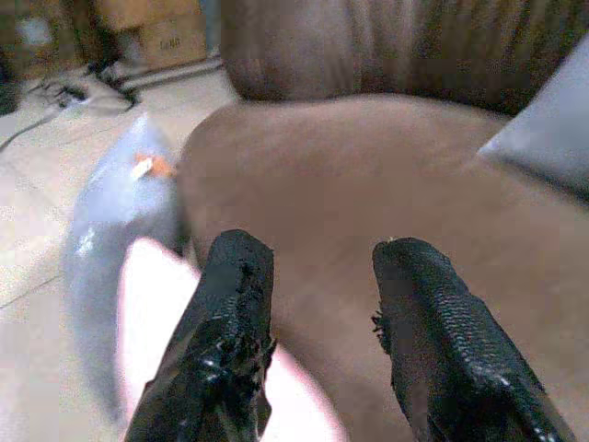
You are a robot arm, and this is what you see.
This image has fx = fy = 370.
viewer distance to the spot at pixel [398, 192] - 14.9 in
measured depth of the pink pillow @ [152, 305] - 12.9 in
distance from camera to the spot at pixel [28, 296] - 30.3 in
